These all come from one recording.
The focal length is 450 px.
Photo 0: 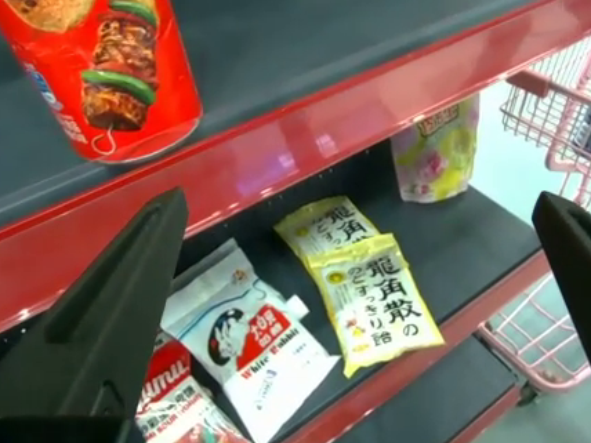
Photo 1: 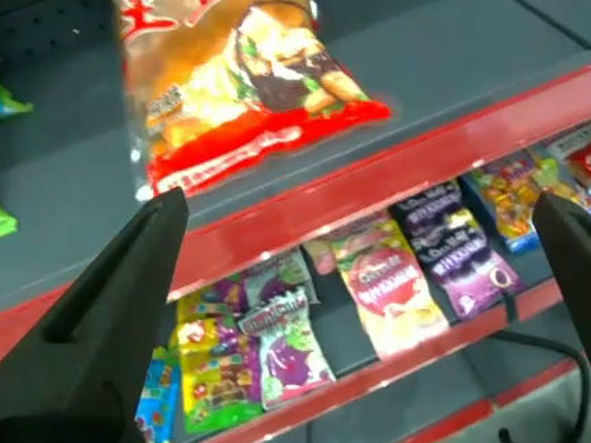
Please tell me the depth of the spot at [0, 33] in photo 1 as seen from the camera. Around 464 millimetres.
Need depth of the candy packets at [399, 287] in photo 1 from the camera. Around 667 millimetres.
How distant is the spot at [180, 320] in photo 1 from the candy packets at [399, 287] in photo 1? Around 347 millimetres.
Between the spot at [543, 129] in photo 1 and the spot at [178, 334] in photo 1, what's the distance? Around 583 millimetres.
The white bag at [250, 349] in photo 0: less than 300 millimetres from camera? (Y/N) N.
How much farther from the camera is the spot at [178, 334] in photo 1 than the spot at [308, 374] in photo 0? 154 millimetres.
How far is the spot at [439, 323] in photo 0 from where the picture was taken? Around 601 millimetres.
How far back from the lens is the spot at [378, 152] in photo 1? Around 318 millimetres.
